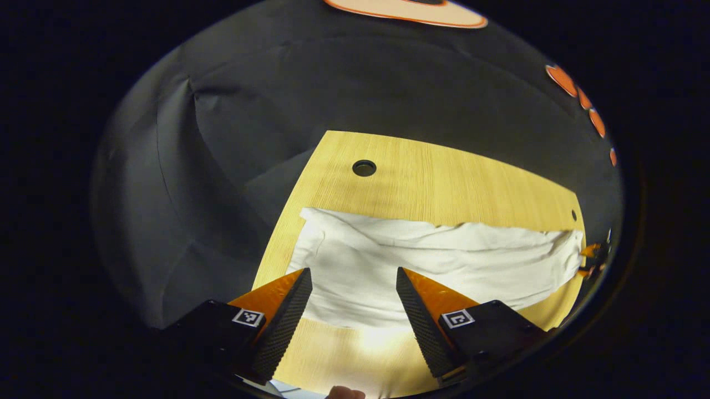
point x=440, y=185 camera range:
349 millimetres
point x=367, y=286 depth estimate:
248 millimetres
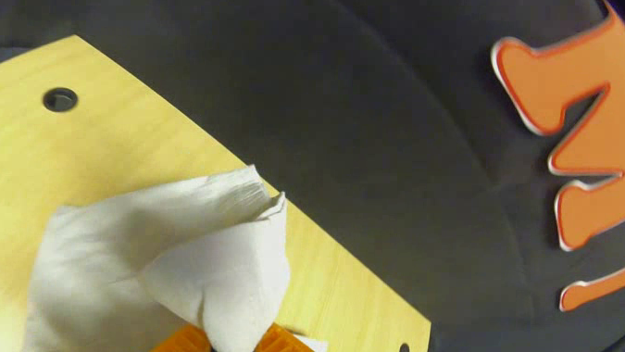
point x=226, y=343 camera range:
95 millimetres
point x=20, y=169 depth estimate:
222 millimetres
